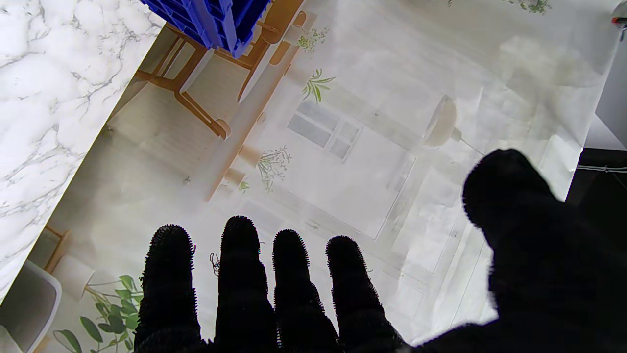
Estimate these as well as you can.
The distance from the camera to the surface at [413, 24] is 68.4 cm.
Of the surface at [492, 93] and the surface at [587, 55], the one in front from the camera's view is the surface at [492, 93].
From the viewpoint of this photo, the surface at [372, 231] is 59.5 cm away.
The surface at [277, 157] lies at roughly 59.2 cm from the camera.
